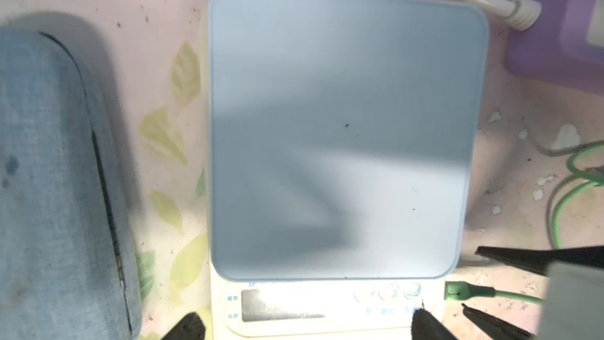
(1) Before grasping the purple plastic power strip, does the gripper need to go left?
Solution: No
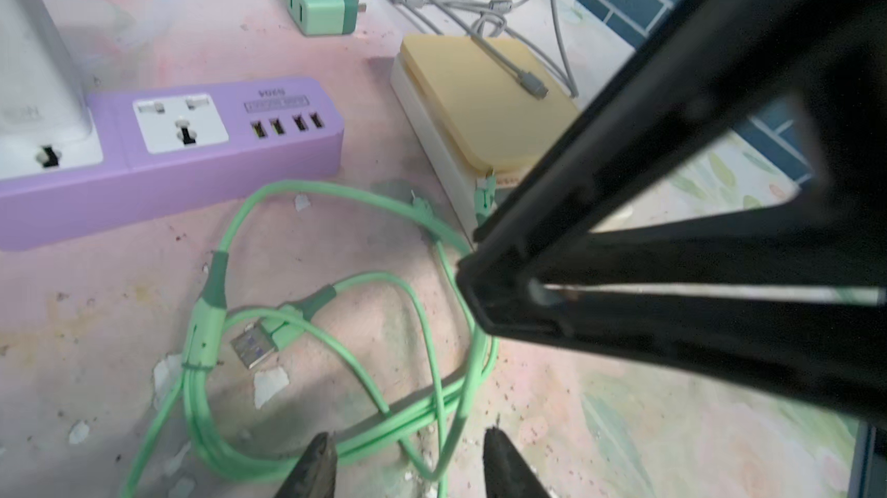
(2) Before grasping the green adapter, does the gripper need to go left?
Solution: Yes
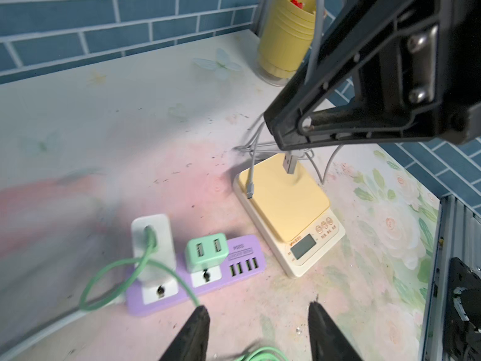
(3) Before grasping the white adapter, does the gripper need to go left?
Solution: Yes
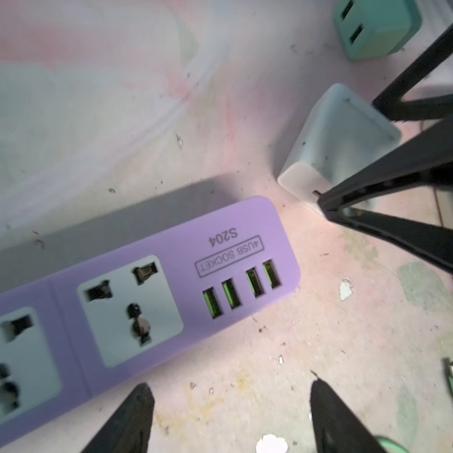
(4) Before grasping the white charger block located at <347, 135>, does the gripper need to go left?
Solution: No
